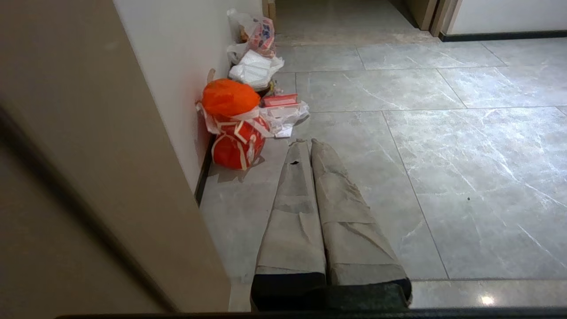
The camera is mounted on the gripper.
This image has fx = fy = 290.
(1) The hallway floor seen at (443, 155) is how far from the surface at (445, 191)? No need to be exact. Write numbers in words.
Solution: one hundred ninety-three millimetres
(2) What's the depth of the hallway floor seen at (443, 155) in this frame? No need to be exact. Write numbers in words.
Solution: one thousand one hundred forty-eight millimetres
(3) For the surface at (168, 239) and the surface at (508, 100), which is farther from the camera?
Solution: the surface at (508, 100)
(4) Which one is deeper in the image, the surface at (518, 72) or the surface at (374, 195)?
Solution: the surface at (518, 72)
